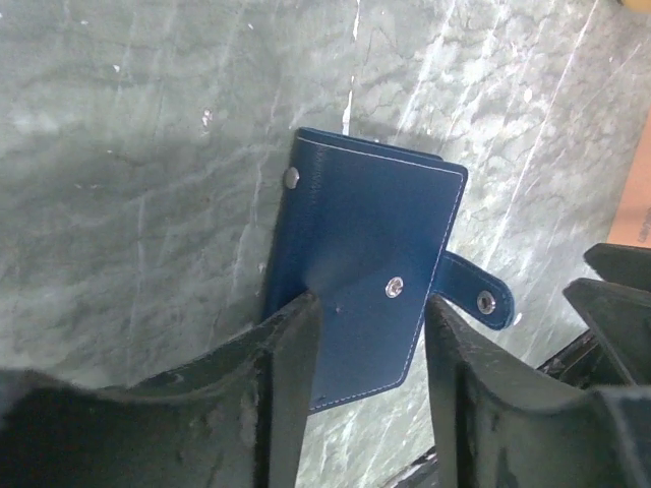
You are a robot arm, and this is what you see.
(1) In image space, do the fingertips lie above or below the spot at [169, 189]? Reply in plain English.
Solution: In the picture, the fingertips are below the spot at [169, 189].
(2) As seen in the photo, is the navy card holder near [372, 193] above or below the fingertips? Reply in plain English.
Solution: The navy card holder near [372, 193] appears above the fingertips in the photo.
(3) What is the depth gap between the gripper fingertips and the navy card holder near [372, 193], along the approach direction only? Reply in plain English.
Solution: Moving straight along its axis, the tool tip reaches the level of the navy card holder near [372, 193] after 0.029 meters.
